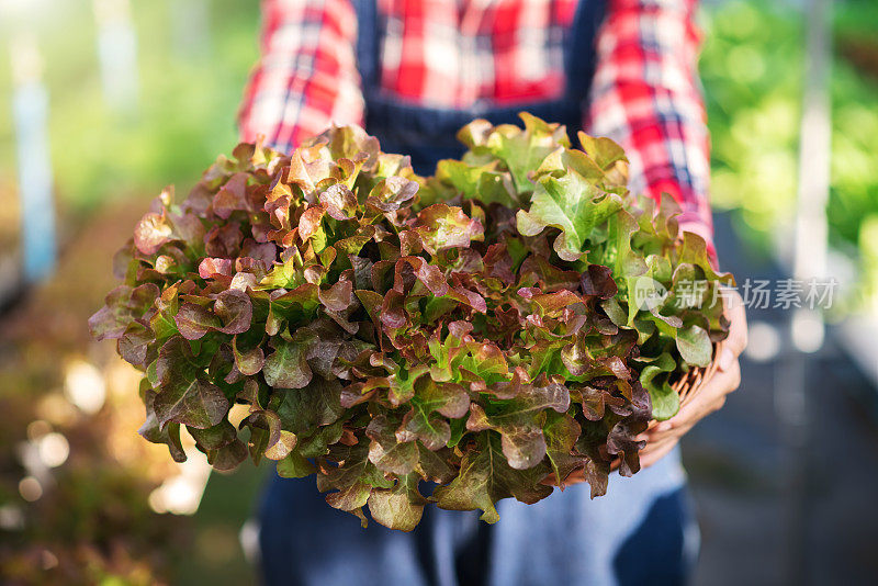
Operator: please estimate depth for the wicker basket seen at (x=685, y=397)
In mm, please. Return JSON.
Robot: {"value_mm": 1043}
